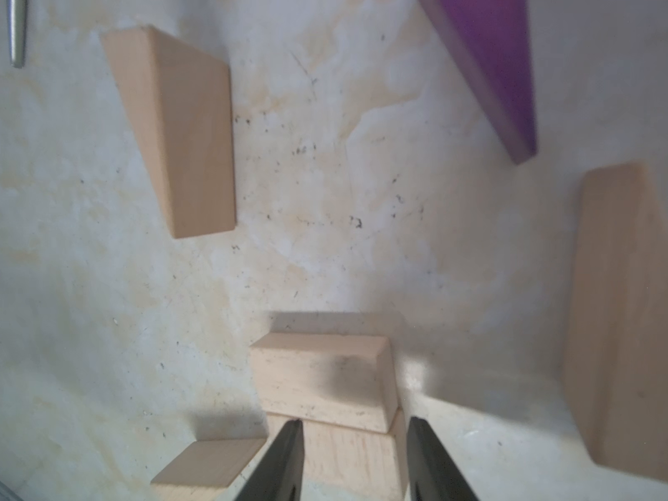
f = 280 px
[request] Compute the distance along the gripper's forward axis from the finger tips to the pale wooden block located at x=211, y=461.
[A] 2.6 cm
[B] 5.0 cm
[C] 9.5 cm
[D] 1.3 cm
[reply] A
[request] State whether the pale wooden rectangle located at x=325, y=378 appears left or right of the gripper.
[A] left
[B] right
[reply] A
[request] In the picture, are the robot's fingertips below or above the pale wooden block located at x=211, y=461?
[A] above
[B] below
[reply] A
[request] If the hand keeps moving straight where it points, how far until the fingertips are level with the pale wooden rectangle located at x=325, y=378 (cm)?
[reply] 1.3 cm
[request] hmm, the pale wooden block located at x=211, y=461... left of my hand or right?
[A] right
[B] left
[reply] B
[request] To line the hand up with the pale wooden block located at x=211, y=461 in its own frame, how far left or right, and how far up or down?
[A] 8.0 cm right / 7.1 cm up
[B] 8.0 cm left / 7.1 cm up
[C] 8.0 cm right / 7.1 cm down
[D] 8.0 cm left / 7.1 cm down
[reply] D
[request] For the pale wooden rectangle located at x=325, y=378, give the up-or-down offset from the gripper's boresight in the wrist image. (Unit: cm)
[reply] 0.2 cm up
